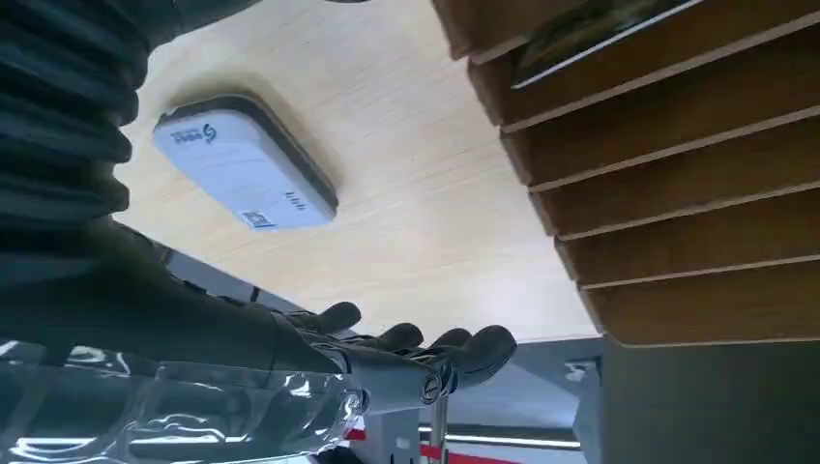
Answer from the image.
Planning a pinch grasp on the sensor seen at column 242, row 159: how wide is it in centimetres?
Width-wise, the sensor seen at column 242, row 159 comes in at 13.5 centimeters.

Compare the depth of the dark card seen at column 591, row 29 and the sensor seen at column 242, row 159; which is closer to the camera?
Between the dark card seen at column 591, row 29 and the sensor seen at column 242, row 159, the one more in the foreground is the dark card.

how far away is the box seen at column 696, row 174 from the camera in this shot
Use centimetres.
The box seen at column 696, row 174 has a depth from the camera of 15.7 centimeters.

